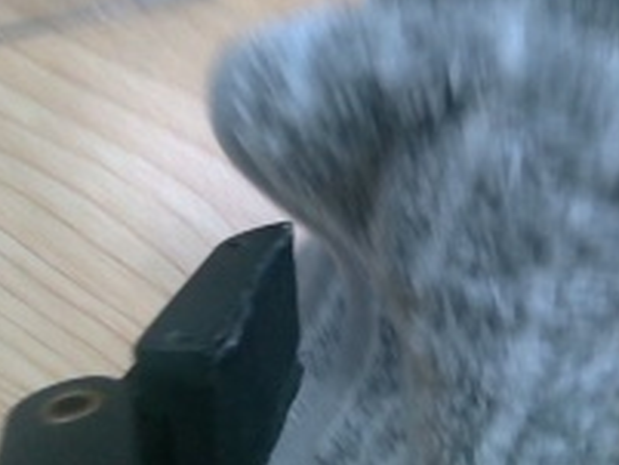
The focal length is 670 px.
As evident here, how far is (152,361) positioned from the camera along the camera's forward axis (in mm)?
71

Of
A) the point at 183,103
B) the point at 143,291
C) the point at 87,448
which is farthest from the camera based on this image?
the point at 183,103

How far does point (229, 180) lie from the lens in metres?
0.186

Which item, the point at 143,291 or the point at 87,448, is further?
the point at 143,291

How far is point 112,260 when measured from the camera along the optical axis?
181 mm

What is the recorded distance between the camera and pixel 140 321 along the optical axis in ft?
0.567

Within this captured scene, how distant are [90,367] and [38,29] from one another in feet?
0.362

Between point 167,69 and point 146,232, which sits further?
point 167,69

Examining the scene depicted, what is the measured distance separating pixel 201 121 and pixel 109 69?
35mm

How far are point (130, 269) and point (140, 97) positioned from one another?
0.053 metres

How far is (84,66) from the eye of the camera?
21.1 cm

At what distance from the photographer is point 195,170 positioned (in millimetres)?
189

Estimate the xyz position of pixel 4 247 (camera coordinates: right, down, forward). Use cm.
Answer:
(-7.7, 0.4, 18.8)

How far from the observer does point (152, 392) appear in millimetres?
71

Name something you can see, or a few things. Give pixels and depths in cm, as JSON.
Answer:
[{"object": "cloth", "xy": [521, 217], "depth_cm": 8.7}]

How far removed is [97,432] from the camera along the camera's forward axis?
0.065 meters

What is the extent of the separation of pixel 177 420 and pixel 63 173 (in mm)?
138

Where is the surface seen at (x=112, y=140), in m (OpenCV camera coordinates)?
(-0.053, -0.026, 0.198)
